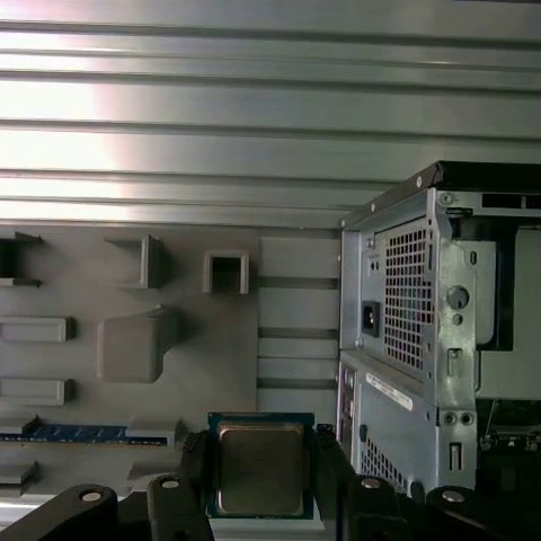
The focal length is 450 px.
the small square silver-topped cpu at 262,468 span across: 3 cm.
